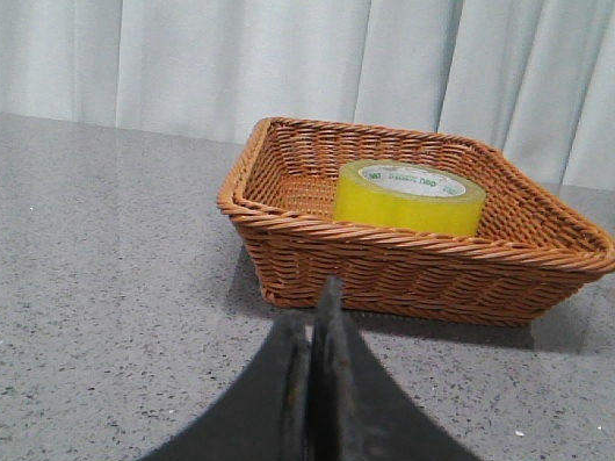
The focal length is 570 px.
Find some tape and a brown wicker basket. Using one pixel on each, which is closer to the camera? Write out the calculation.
Tape: at (389, 193), depth ≈ 38.9 cm
Brown wicker basket: at (533, 251), depth ≈ 30.9 cm
Compare the depths: 30.9 < 38.9
Answer: brown wicker basket
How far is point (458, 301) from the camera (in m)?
0.34
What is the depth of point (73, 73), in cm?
74.6
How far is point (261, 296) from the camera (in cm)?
36.1
